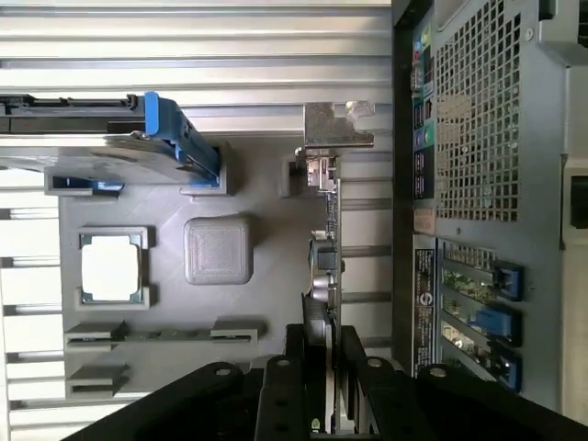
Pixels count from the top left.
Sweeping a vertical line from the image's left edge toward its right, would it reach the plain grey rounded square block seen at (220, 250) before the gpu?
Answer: yes
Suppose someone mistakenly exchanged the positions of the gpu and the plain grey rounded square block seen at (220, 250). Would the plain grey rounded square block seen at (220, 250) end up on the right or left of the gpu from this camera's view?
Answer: right
